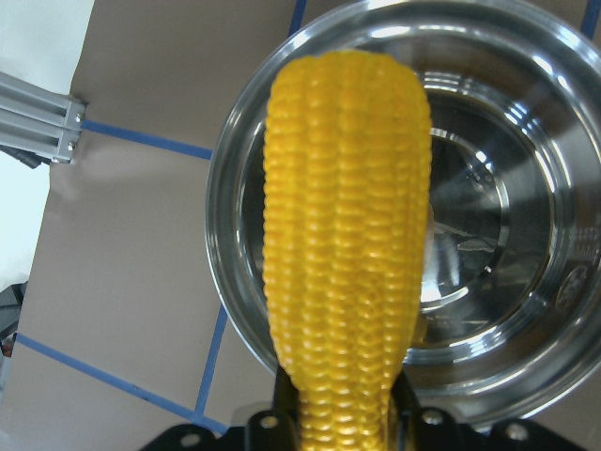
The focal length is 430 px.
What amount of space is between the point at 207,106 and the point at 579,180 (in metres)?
0.318

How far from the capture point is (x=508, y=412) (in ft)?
0.711

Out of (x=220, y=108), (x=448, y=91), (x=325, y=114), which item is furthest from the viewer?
(x=220, y=108)

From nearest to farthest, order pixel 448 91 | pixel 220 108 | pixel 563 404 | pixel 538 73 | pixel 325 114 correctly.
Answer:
1. pixel 325 114
2. pixel 538 73
3. pixel 448 91
4. pixel 563 404
5. pixel 220 108

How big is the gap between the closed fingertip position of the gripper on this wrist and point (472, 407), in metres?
0.107

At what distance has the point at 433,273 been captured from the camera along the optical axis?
1.043 feet

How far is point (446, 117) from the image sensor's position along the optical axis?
30.9cm

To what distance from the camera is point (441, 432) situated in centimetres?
10.7

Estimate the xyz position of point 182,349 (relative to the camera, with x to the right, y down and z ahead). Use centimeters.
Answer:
(-11.7, 11.9, 41.7)

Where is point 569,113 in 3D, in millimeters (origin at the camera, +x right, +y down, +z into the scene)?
(144, -61, 236)

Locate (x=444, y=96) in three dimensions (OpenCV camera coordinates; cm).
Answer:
(9.7, -8.9, 30.0)

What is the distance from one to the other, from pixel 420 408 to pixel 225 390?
0.320 m

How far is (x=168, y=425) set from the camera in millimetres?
418

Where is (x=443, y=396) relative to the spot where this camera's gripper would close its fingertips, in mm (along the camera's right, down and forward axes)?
(66, 37, 81)

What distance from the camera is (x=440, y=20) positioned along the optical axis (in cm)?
24.2

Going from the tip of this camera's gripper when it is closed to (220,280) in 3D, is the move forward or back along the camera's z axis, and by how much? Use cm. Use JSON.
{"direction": "forward", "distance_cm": 10.4}

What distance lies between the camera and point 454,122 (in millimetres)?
308

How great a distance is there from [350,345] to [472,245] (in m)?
0.208

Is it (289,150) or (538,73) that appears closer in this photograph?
(289,150)

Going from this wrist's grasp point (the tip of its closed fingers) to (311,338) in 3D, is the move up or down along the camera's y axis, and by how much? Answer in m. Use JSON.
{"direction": "up", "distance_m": 0.024}

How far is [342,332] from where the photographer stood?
13.0cm

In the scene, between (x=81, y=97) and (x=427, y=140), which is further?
(x=81, y=97)

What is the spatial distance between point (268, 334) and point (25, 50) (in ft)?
1.527

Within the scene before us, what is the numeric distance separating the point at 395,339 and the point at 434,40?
195 millimetres

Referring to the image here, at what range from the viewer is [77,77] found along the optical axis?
0.466 meters

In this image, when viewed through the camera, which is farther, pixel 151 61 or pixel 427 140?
pixel 151 61
